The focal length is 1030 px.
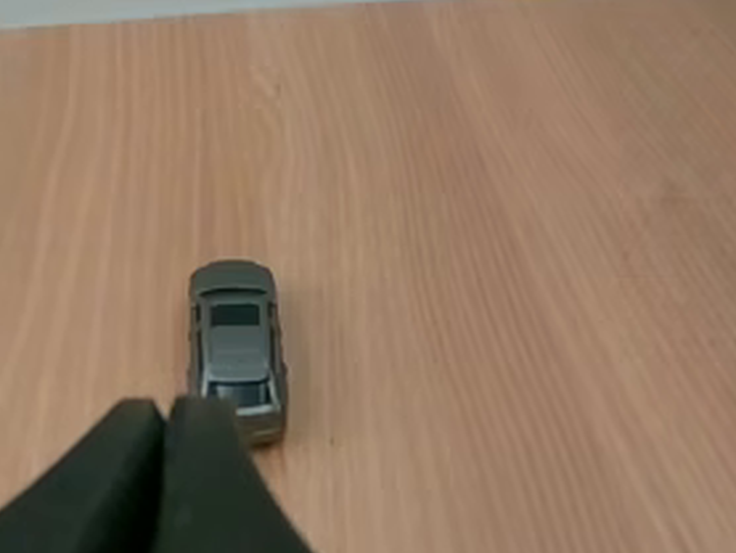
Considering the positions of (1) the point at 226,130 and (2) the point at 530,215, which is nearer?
(2) the point at 530,215

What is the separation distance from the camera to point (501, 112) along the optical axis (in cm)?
40.7

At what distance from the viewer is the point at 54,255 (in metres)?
0.34

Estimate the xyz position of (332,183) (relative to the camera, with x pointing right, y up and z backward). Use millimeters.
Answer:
(-13, 34, -370)

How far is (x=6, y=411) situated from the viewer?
0.944ft

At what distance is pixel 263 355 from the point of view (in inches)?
10.86

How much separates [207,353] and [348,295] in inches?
2.50

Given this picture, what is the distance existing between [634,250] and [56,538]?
291 millimetres

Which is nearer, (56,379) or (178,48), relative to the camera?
(56,379)

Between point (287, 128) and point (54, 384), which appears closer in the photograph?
point (54, 384)

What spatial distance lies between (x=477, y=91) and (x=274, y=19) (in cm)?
10.8

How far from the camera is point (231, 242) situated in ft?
1.13

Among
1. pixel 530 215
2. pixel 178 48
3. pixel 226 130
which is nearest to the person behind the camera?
pixel 530 215

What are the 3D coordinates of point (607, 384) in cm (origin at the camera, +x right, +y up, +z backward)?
(6.7, -3.0, -30.1)

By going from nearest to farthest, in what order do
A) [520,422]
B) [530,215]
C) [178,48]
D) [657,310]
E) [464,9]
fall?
[520,422]
[657,310]
[530,215]
[178,48]
[464,9]

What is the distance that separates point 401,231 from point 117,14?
202 mm

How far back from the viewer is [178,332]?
31.3cm

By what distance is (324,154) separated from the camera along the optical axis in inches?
15.15

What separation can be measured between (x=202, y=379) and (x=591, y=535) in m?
0.10

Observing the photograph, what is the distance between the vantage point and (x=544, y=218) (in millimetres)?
357

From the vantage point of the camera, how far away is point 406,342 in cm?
31.2

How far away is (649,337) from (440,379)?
0.215 ft

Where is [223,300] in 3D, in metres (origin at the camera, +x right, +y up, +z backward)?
(-0.041, -0.007, -0.294)
